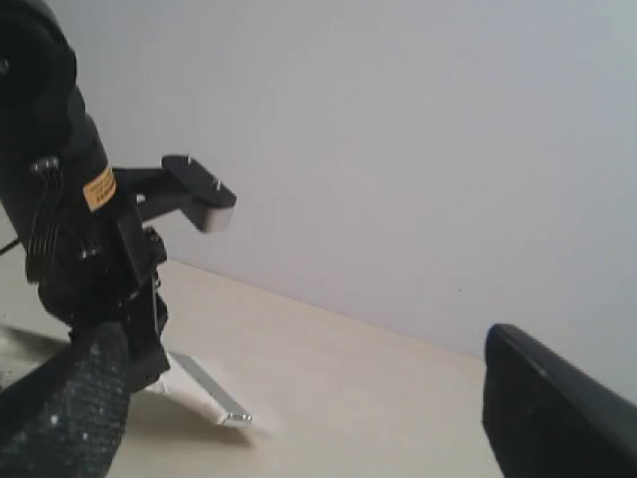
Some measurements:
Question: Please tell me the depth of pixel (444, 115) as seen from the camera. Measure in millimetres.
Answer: 622 millimeters

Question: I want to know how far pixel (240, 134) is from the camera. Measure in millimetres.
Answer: 680 millimeters

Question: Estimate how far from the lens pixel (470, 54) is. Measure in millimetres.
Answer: 596 millimeters

